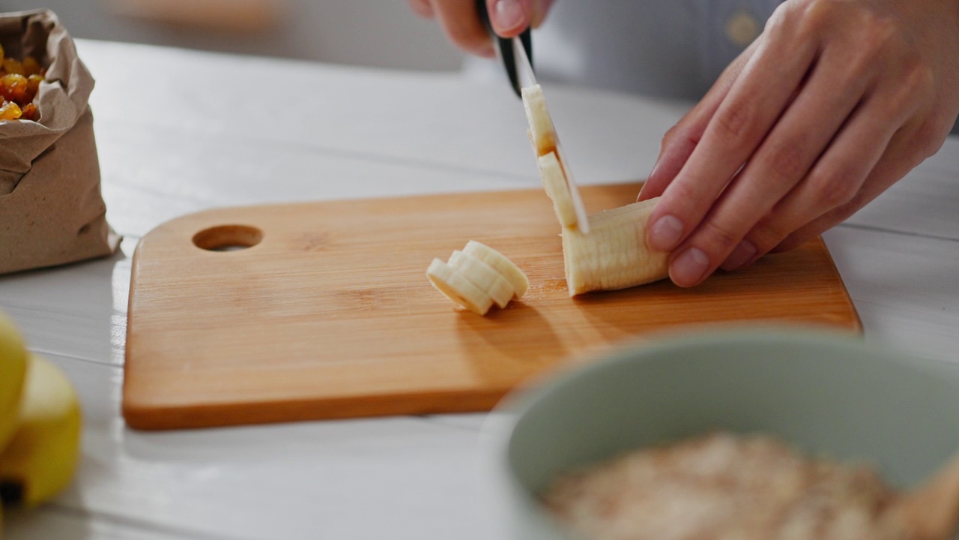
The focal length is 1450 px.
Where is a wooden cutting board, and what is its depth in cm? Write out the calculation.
Location: (389, 316)
Edge pixels: (129, 328), (838, 282)
Size in the image = √((838 - 129)² + (328 - 282)²) = 710 px
Real size ≈ 27.2 cm
Distance = focal length × real size / size in the image = 1450 × 27.2 / 710 = 55.5 cm
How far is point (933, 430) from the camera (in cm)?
43.0
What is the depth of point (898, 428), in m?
0.435
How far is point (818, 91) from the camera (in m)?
0.543
